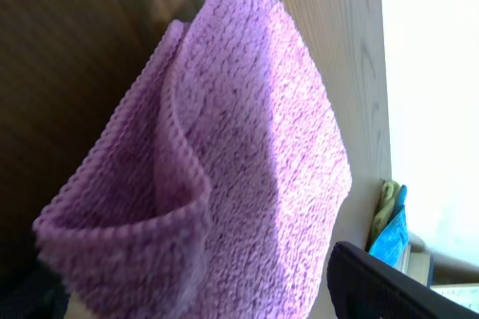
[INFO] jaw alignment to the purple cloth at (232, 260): Right 0.014 m and down 0.006 m.
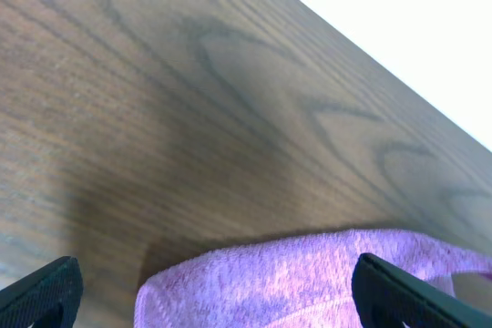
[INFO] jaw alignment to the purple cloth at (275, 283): Right 0.044 m and down 0.089 m.
